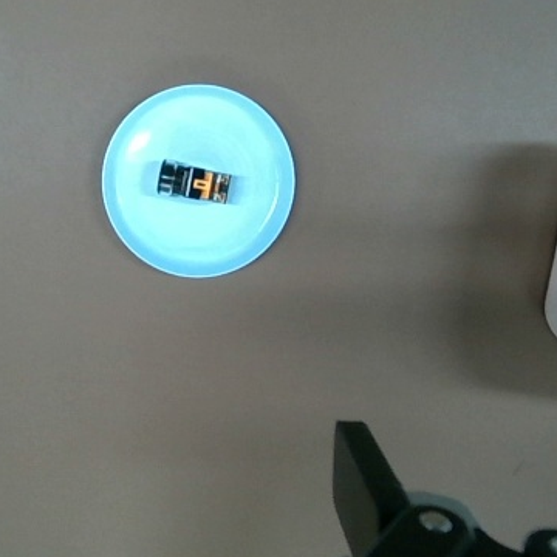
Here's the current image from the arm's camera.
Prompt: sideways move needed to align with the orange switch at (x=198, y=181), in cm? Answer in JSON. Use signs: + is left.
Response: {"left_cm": -1.3}

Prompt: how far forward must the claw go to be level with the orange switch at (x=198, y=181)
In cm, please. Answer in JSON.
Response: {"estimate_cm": 40.4}

